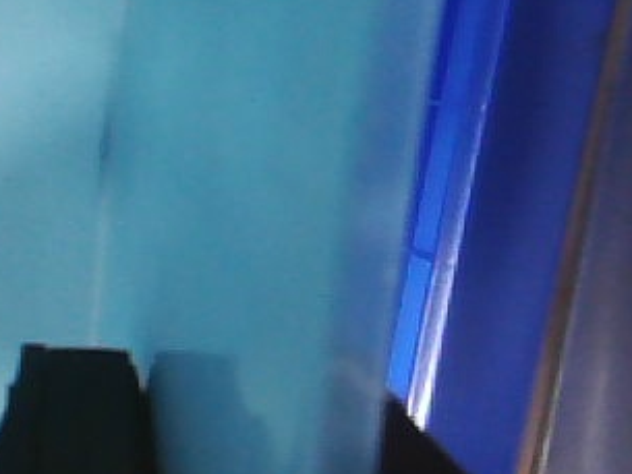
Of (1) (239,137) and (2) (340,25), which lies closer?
(2) (340,25)

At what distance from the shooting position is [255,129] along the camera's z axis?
0.275ft

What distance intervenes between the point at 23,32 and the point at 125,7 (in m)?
0.016

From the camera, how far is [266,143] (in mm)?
81

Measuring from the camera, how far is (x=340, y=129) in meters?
0.065

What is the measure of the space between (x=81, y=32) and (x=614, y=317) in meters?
0.106

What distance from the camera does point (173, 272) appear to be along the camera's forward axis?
0.358 ft

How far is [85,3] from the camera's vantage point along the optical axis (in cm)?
15.1

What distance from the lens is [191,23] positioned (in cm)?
10.8

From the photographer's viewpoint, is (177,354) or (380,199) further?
(177,354)

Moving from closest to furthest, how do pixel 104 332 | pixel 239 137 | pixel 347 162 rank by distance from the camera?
1. pixel 347 162
2. pixel 239 137
3. pixel 104 332

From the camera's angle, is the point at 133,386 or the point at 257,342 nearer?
the point at 257,342

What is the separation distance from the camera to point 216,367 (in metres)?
0.087

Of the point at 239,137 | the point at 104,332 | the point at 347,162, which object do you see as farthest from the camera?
the point at 104,332

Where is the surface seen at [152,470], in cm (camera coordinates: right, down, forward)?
(-1.5, 2.1, 9.2)

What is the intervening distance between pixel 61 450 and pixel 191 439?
1.2cm

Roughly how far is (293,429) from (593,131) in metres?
0.131

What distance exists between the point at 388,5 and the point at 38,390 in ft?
0.184

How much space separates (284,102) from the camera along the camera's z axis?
0.077 m

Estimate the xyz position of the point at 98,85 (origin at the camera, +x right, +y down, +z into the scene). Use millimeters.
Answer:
(-34, -23, 155)

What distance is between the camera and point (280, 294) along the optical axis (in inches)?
2.91

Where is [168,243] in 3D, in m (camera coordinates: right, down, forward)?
(-0.016, 0.001, 0.113)
